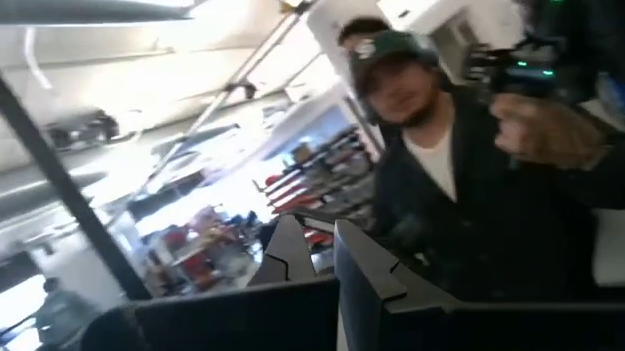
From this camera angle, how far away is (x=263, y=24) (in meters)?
3.467

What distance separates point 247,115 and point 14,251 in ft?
10.224

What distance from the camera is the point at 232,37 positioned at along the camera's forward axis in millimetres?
3389

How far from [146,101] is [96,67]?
2.577ft

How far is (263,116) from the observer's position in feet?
15.370

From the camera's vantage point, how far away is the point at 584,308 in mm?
36

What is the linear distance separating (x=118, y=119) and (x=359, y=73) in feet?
11.549

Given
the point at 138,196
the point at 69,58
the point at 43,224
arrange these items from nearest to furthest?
the point at 69,58 < the point at 43,224 < the point at 138,196

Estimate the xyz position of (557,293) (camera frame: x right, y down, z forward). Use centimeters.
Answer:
(45.4, 21.9, 59.1)

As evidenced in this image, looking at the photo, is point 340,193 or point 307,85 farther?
point 307,85

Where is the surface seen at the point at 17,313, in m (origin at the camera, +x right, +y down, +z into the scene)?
(-2.984, 1.396, 3.247)

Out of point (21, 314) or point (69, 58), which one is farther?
point (21, 314)

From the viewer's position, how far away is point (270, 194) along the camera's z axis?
417.8cm

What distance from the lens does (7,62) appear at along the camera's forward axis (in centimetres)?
225.5

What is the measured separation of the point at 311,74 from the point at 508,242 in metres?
4.268

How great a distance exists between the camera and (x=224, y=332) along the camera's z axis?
3.6 cm

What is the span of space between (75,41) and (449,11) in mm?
3528

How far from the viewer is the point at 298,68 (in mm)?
4531

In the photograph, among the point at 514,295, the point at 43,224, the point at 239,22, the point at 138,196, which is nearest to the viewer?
the point at 514,295

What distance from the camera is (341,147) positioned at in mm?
3796

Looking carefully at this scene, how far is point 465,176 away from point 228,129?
4.338 m

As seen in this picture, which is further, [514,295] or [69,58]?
[69,58]

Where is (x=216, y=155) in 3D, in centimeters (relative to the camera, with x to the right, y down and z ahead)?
(-136.8, -28.4, 462.7)
